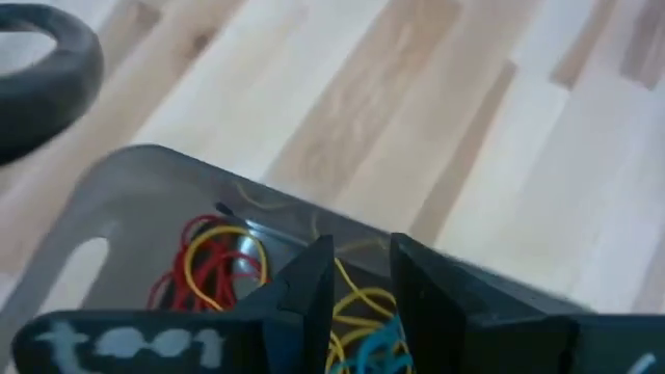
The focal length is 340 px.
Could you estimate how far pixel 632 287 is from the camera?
18.2cm

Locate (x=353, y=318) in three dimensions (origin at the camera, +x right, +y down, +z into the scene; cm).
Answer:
(1.0, 6.8, 17.9)

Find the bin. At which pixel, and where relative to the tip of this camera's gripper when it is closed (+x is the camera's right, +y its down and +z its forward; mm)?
(125, 197), offset (-138, -15, 95)

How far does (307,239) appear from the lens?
196 mm

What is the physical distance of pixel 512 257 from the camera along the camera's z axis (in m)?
0.19

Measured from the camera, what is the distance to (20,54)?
0.23 metres

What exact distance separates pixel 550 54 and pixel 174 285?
10.88 inches

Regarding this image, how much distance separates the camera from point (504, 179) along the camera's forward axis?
20.0 cm

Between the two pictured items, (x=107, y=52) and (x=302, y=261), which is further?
(x=107, y=52)

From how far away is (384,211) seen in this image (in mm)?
197

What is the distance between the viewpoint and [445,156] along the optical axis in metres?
0.20

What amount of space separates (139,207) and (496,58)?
246 millimetres

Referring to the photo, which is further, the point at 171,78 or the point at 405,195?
the point at 171,78

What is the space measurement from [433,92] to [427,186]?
0.206 feet

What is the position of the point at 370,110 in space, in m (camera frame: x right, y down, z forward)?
(0.023, -0.051, 0.214)

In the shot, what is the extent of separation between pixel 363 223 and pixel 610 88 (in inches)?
7.15

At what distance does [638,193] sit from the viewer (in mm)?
195

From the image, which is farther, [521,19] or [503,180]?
[521,19]
